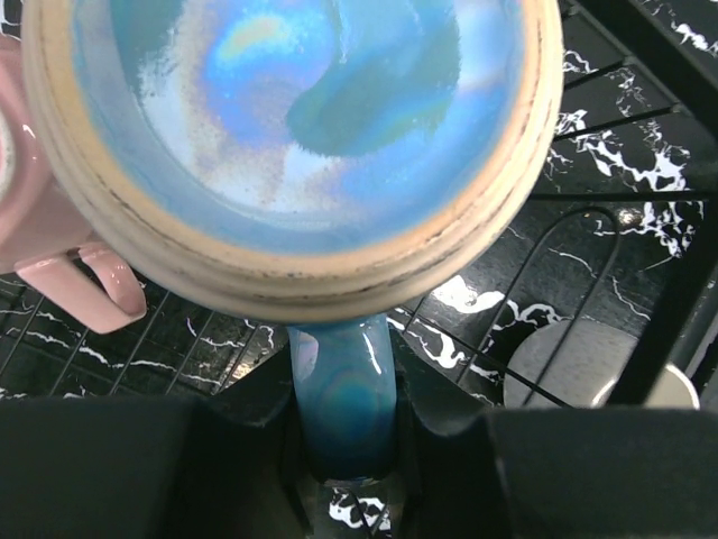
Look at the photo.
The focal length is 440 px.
Question: does the spot at (356, 353) sit further than 3.5cm away from the lens
Reply YES or NO.
Answer: YES

Question: Next, the distance between the pink mug at pixel (44, 224) and the spot at (264, 137).
Answer: 10.1cm

Question: How far does the camera sit from the pink mug at pixel (44, 224)?
Answer: 13.2cm

Question: Find the distance between the spot at (422, 112) and the camera.
Answer: 7.2cm

Question: What's the depth to the spot at (369, 514)?
Answer: 30.9cm

Question: Estimate how far from the lens the spot at (129, 61) is.
Answer: 7.1cm

